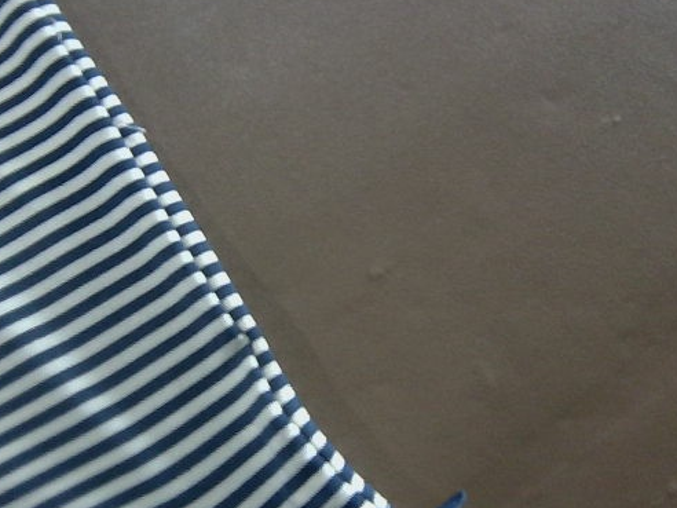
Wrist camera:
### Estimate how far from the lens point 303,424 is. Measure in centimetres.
It's roughly 14.8 cm from the lens.

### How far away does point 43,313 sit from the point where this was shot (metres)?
Roughly 0.152 m from the viewpoint.

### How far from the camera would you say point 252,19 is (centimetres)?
Around 16.9 cm.

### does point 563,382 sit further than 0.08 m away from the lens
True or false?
true

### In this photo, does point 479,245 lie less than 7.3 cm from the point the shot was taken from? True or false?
false

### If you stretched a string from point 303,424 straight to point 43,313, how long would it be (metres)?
roughly 0.067 m

